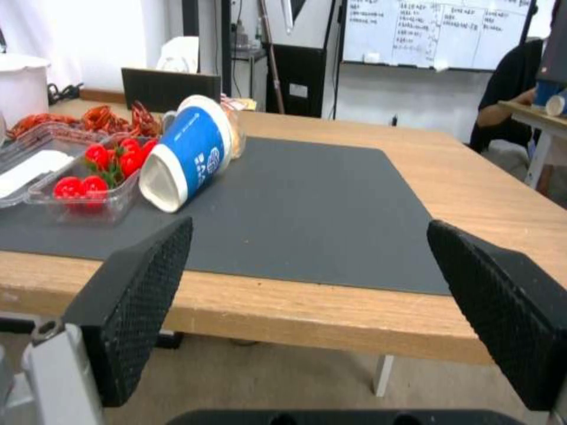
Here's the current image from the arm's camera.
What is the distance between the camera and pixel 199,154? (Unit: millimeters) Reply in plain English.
From the lens, pixel 199,154 is about 328mm away.
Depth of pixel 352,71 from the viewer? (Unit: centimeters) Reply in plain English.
The depth of pixel 352,71 is 262.1cm.
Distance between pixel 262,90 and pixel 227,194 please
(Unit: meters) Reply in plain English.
In the real scene, pixel 262,90 and pixel 227,194 are separated by 2.360m, point to point.
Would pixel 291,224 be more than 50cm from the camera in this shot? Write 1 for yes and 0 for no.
0
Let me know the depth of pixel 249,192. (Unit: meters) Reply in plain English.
The camera is separated from pixel 249,192 by 0.364m.
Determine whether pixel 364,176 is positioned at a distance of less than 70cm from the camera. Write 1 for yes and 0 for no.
1
